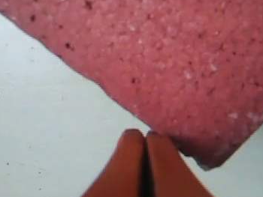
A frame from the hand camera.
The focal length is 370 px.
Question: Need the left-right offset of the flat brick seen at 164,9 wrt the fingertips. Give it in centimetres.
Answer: right: 0.5 cm

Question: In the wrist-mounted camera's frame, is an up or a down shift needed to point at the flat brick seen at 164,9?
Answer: up

